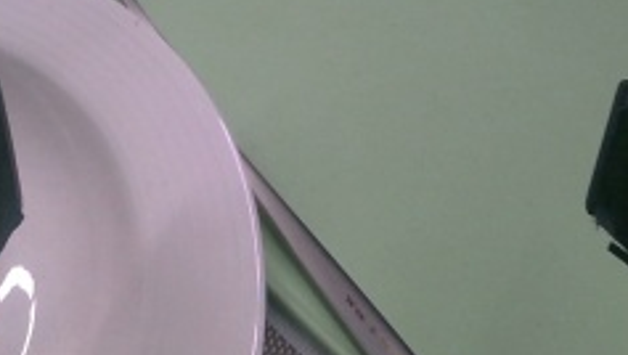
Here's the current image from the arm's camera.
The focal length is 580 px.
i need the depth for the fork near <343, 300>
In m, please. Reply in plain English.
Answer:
Relative to the camera, the fork near <343, 300> sits at a depth of 0.181 m.
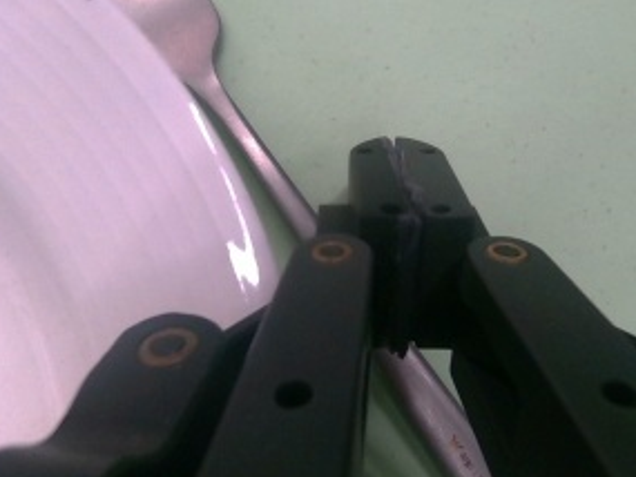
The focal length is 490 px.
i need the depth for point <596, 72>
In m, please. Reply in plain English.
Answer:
Relative to the camera, point <596, 72> sits at a depth of 0.118 m.
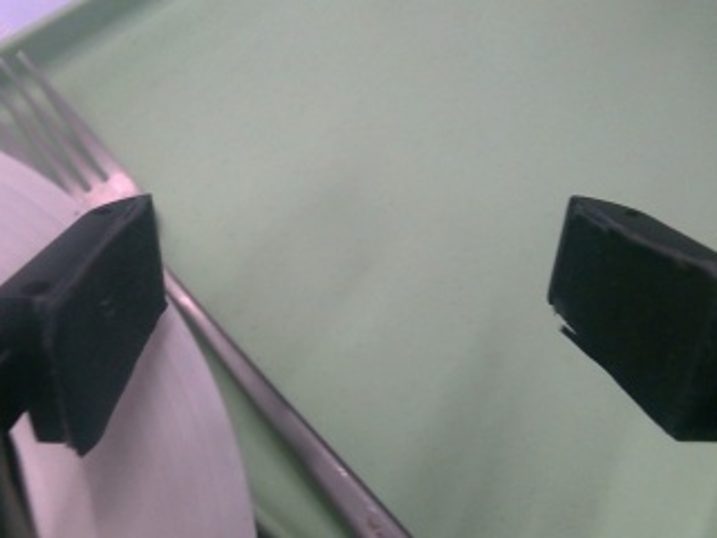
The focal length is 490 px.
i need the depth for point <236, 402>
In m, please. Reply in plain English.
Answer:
Relative to the camera, point <236, 402> sits at a depth of 0.136 m.
